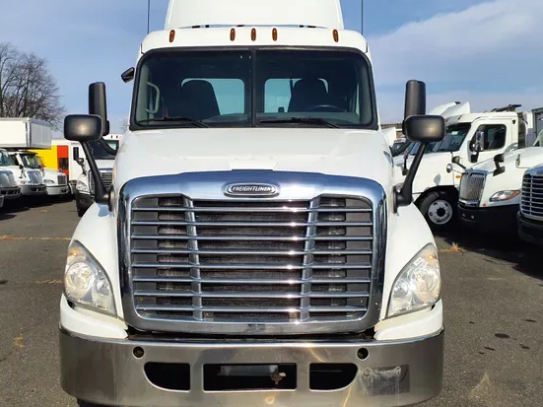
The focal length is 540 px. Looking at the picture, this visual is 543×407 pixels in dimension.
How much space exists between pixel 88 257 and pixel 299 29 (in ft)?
8.37

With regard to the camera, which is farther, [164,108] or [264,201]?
[164,108]

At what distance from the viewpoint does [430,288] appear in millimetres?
2957

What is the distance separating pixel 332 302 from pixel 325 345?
27cm

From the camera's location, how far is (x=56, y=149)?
28.6 m

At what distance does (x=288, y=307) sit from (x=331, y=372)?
15.3 inches

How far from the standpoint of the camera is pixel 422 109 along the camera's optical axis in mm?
4263

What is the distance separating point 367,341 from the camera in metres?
2.79

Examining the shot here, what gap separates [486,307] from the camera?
5.90 meters

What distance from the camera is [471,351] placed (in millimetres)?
4606

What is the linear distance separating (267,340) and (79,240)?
1184 mm

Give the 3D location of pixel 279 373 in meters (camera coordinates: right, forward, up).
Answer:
(0.04, 2.75, -0.85)

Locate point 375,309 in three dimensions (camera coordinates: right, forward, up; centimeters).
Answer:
(54, 286, -55)

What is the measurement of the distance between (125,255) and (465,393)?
254 centimetres

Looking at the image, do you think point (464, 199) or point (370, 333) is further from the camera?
point (464, 199)

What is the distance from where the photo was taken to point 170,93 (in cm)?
417

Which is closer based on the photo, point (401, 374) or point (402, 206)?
point (401, 374)

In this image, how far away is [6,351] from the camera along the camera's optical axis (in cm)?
451

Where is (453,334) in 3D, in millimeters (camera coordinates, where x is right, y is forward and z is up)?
(1654, 5011, -1189)

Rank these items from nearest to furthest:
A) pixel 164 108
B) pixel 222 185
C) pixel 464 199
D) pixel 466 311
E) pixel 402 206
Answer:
pixel 222 185
pixel 402 206
pixel 164 108
pixel 466 311
pixel 464 199

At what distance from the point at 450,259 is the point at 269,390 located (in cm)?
647

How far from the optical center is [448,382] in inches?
157

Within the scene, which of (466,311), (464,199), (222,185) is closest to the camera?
(222,185)
